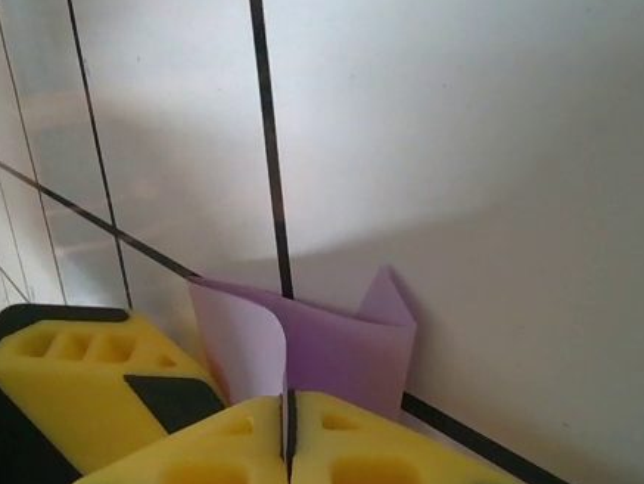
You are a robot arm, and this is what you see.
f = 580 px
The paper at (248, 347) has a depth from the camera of 5.4 in.
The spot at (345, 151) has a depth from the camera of 3.7 in.
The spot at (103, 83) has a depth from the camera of 6.5 in.
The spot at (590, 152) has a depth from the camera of 2.5 in.
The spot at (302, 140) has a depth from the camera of 4.0 in.
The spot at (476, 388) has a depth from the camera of 3.5 in.
